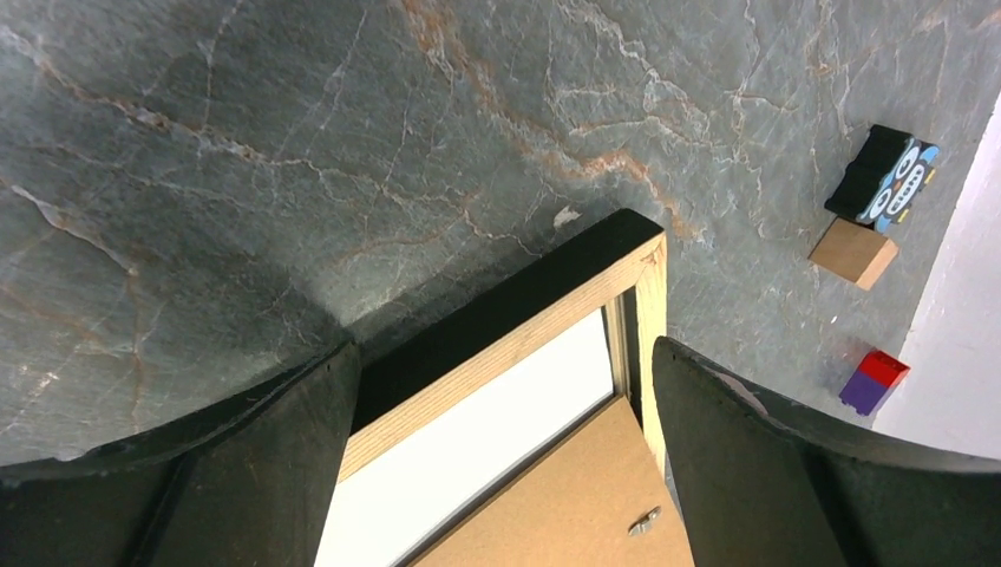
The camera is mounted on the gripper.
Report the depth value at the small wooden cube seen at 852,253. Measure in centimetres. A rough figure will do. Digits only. 29
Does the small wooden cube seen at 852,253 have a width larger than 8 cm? nope
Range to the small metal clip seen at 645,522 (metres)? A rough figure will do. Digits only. 0.29
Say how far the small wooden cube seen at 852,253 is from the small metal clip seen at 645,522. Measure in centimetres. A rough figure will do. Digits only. 19
